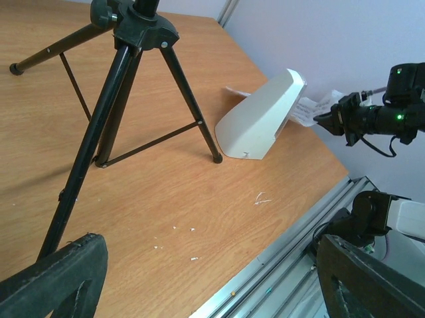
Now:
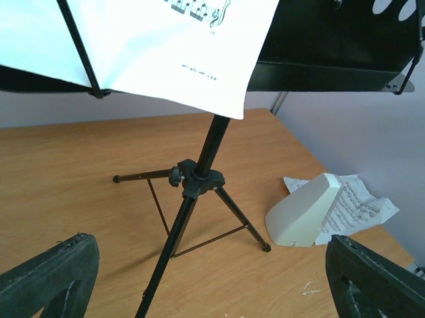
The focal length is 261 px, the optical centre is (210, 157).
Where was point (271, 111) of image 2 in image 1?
[219, 23]
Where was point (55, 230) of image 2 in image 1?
out of view
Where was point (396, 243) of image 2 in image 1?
[335, 158]
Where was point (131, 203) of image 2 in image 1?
[42, 103]
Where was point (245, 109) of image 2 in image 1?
[191, 16]
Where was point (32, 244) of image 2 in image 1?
out of view
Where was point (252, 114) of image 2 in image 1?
[198, 21]
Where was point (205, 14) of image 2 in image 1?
out of view
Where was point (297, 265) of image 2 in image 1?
[249, 177]
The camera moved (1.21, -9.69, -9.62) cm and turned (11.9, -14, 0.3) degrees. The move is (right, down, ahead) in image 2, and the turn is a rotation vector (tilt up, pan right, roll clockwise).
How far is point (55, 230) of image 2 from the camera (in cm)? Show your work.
Same point in image 1: out of view, so can't triangulate
Depth ≈ 49.2 cm
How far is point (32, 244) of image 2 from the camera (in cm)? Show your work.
Same point in image 1: out of view, so can't triangulate
Depth ≈ 46.3 cm
